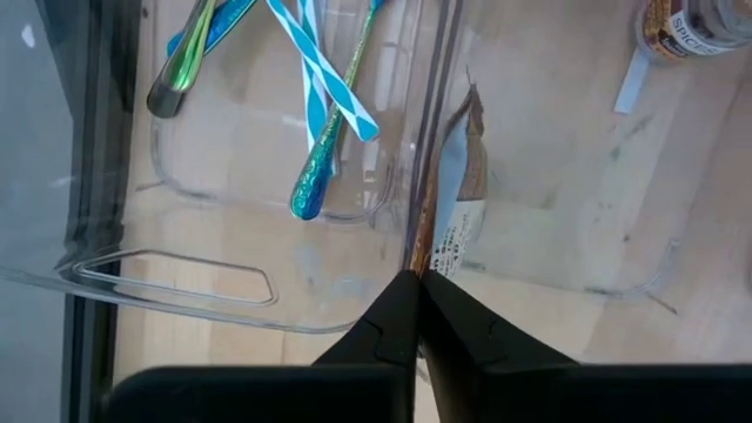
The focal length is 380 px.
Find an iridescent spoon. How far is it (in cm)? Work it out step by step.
Position in the image: (179, 72)
Edge pixels: (174, 52), (200, 65)
Apparent size = sqrt((200 - 174)^2 + (65 - 52)^2) = 29 px
True size ≈ 1.4 cm
Distance = focal length * true size / apparent size = 380 * 1.4 / 29 = 18.3 cm
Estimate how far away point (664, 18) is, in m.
0.17
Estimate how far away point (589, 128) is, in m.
0.21
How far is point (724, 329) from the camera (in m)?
0.22
